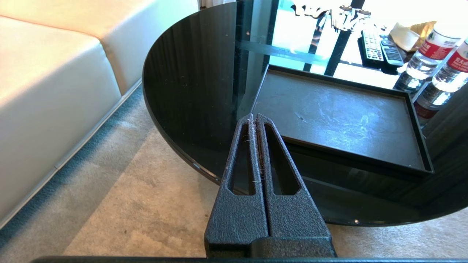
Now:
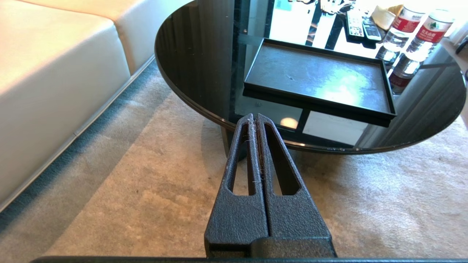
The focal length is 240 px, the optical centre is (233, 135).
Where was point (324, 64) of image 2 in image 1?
[340, 98]
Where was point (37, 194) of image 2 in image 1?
[12, 235]
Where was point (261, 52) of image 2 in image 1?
[266, 83]
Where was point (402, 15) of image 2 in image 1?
[431, 39]
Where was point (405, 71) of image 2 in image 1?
[433, 102]
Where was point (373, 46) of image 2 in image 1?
[394, 72]
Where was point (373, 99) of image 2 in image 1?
[400, 147]
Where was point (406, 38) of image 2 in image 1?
[435, 65]
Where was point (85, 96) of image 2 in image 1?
[67, 125]
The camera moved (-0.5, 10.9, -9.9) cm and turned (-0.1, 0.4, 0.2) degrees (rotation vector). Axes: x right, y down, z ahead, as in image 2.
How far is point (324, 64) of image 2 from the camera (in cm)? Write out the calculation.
Match in image 1: (340, 98)
Lens distortion: small
Without the rotation = (340, 98) rotated by (0.1, -0.4, -0.2) degrees = (338, 97)
Parallax in y = 97 - 64 = 33 px
Pixels from centre = 97 - 135 = -38 px
Depth = (focal length * move down - pixels from centre * move ahead) / parallax = (240 * 10.9 - (-38) * (-9.9)) / 33 = (2616 - 376.2) / 33 = 2239.8 / 33 = 67.9 cm
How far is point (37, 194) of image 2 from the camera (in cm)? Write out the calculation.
Match in image 1: (12, 235)
Lens distortion: small
Without the rotation = (12, 235) rotated by (0.1, -0.4, -0.2) degrees = (9, 236)
Parallax in y = 236 - 194 = 42 px
Pixels from centre = 236 - 135 = 101 px
Depth = (focal length * move down - pixels from centre * move ahead) / parallax = (240 * 10.9 - 101 * (-9.9)) / 42 = (2616 - (-999.9)) / 42 = 3615.9 / 42 = 86.1 cm
